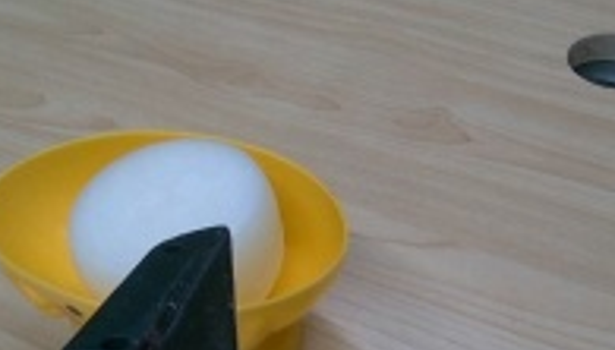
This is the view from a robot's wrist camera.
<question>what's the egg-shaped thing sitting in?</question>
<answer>it's sitting in a yellow bowl-like holder.</answer>
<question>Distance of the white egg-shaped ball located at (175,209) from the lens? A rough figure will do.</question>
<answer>21 centimetres</answer>
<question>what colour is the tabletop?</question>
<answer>it's a light brown wood colour.</answer>
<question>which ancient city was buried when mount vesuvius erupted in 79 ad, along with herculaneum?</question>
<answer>pompeii</answer>
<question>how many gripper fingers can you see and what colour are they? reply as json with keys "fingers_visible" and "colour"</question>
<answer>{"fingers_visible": 1, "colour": "black"}</answer>
